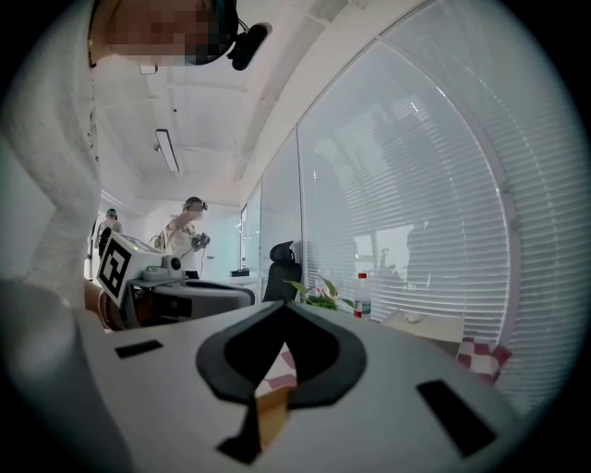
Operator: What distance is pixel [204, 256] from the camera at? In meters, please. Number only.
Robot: 3.41
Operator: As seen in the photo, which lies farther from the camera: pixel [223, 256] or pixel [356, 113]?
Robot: pixel [223, 256]
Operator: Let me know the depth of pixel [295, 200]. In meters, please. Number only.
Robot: 1.24
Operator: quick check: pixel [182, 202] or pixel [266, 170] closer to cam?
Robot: pixel [266, 170]
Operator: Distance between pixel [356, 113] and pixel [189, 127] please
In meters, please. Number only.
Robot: 2.91
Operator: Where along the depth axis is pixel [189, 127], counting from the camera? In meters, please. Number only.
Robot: 1.90
